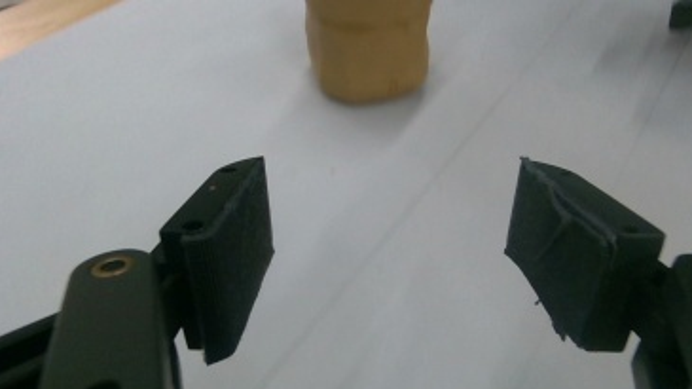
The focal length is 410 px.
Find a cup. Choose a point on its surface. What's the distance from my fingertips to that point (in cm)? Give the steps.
Where the fingertips would meet: pixel (382, 210), depth: about 10.8 cm
Cup: pixel (368, 48), depth: about 24.2 cm
Ahead = object depth - fingertip depth = 24.2 - 10.8 = 13.4 cm
Right of the fingertips: about -0.2 cm
Down from the fingertips: about -10.1 cm
Total distance = sqrt(ahead^2 + right^2 + down^2) = sqrt(13.4^2 + (-0.2)^2 + (-10.1)^2) = 16.8 cm
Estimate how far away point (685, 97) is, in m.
0.305
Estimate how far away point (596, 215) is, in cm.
8.2
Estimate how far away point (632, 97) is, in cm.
30.2
